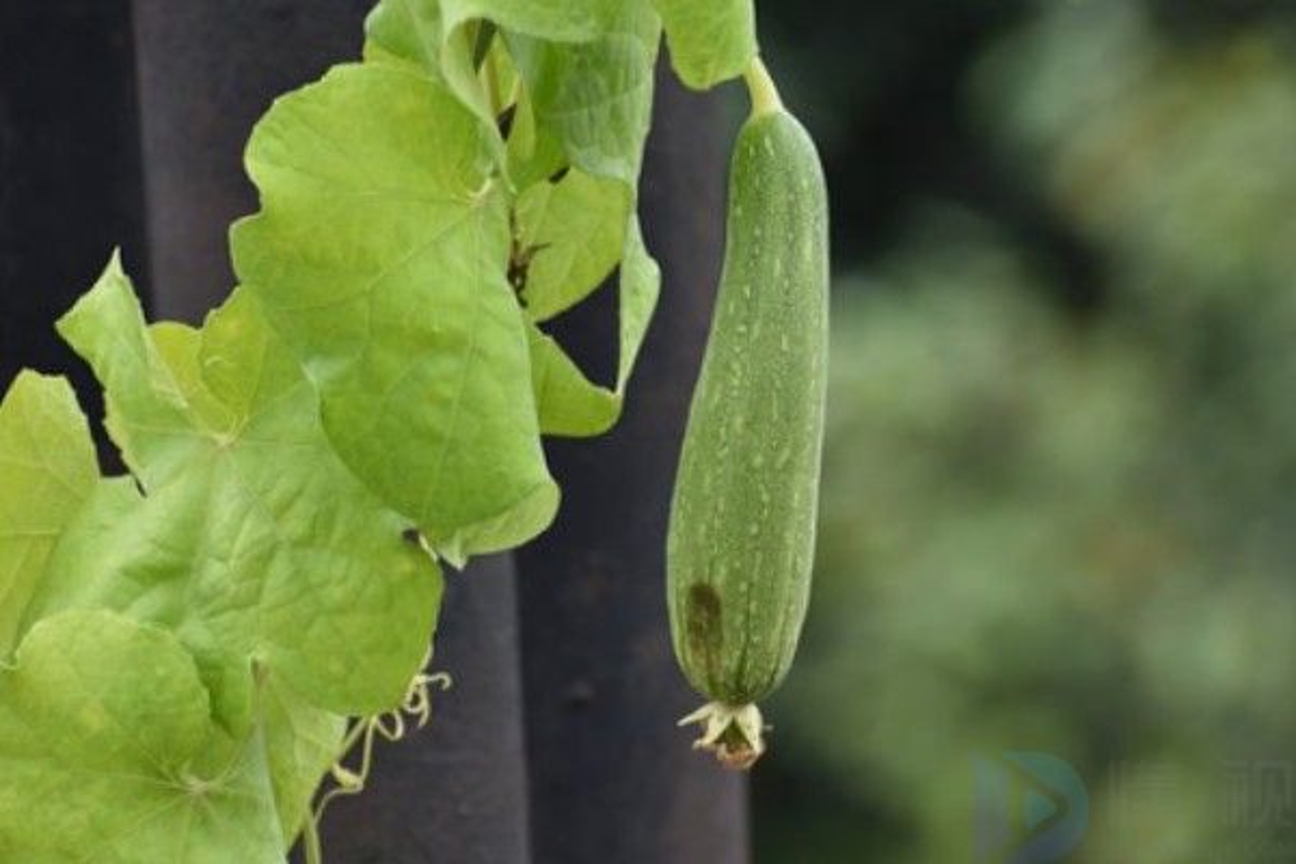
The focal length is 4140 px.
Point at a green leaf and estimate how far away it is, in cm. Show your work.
Location: (402, 301)
Opposite edges: (329, 76), (484, 551)
Span in the image = sqrt((484 - 329)^2 + (551 - 76)^2) = 500 px
Physical span: about 12.9 cm
Depth = focal length * physical span / span in the image = 4140 * 12.9 / 500 = 106.8 cm
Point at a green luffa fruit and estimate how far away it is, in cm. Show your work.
Location: (752, 439)
Opposite edges: (726, 763), (765, 76)
Span in the image = sqrt((765 - 726)^2 + (763 - 76)^2) = 688 px
Physical span: about 18.7 cm
Depth = focal length * physical span / span in the image = 4140 * 18.7 / 688 = 112.5 cm
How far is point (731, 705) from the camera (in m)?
1.130
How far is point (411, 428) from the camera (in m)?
1.064
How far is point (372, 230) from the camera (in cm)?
107.2
